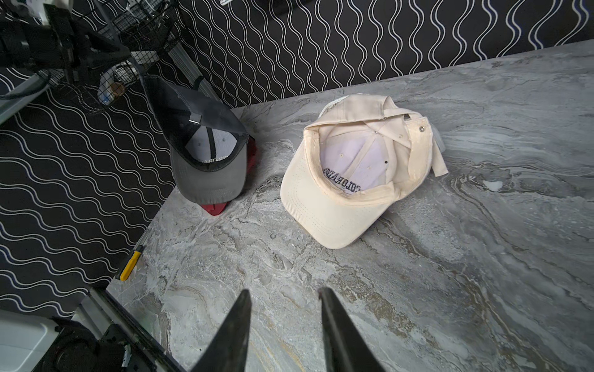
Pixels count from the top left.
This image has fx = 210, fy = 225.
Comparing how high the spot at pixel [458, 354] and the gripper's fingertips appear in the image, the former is lower.
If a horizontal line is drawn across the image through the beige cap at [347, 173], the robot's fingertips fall below it.
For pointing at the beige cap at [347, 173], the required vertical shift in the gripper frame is down.
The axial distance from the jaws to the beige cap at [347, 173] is 10.9 inches.
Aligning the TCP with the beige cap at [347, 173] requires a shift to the right.
